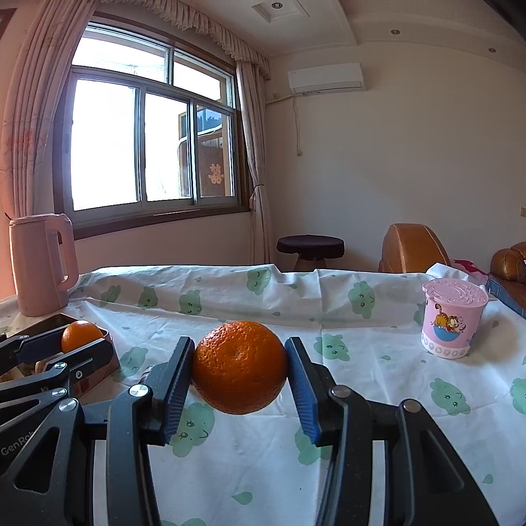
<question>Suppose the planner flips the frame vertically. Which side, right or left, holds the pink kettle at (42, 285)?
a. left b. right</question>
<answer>a.</answer>
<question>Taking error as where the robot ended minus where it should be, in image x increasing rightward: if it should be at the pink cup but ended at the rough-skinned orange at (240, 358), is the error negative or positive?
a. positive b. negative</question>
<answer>b.</answer>
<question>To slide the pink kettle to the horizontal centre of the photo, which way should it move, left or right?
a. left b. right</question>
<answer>b.</answer>
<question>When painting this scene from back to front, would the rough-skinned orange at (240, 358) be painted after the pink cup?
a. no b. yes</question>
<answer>b.</answer>
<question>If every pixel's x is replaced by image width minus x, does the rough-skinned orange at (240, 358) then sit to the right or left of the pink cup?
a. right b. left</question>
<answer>a.</answer>
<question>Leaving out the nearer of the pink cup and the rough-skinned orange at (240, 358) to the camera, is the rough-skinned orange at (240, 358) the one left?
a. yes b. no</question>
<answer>b.</answer>
